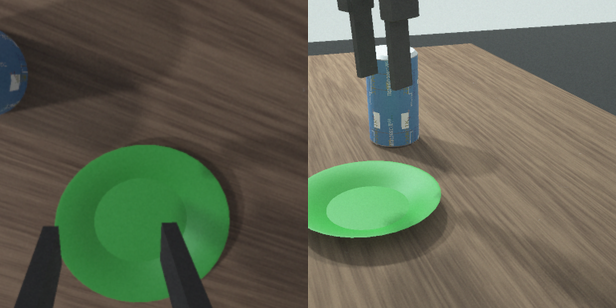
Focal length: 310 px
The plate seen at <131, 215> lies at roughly 271 mm from the camera.
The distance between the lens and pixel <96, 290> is 268 mm.
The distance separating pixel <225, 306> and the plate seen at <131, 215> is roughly 143 mm.
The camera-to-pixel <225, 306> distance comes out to 316 mm.
